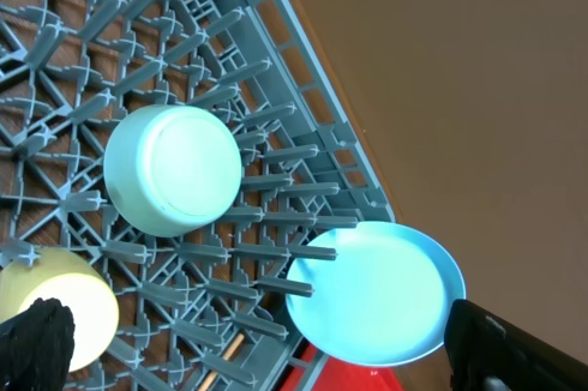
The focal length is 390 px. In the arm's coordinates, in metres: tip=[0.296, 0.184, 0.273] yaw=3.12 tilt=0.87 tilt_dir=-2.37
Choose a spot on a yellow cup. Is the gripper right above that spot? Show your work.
Yellow cup: at (63, 278)
Spot straight below the gripper: (58, 261)
Gap right in the picture: about -0.002 m
Gap up in the picture: about -0.009 m
Picture right, in the arm's axes = (cos(yaw), sin(yaw)) = (cos(3.12), sin(3.12)) = (-1.000, 0.022)
Picture up, in the arm's axes = (-sin(yaw), cos(yaw)) = (-0.022, -1.000)
Move = gap right * picture right + gap up * picture up = -0.002 * (-1.000, 0.022) + (-0.009) * (-0.022, -1.000) = (0.002, 0.009) m
Goal = tip + move = (0.296, 0.184) + (0.002, 0.009) = (0.298, 0.193) m
Length of the move = sqrt(0.002^2 + 0.009^2) = 0.009 m
Lined up (within 0.02 m)? 0.009 < 0.02, so yes
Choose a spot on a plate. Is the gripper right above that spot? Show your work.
Plate: at (372, 317)
Spot straight below the gripper: (58, 261)
Gap right in the picture: about 0.293 m
Gap up in the picture: about -0.068 m
Picture right, in the arm's axes = (cos(yaw), sin(yaw)) = (cos(3.12), sin(3.12)) = (-1.000, 0.022)
Picture up, in the arm's axes = (-sin(yaw), cos(yaw)) = (-0.022, -1.000)
Move = gap right * picture right + gap up * picture up = 0.293 * (-1.000, 0.022) + (-0.068) * (-0.022, -1.000) = (-0.292, 0.074) m
Goal = tip + move = (0.296, 0.184) + (-0.292, 0.074) = (0.004, 0.258) m
Length of the move = sqrt((-0.292)^2 + 0.074^2) = 0.301 m
Lined up (within 0.02 m)? 0.301 >= 0.02, so no
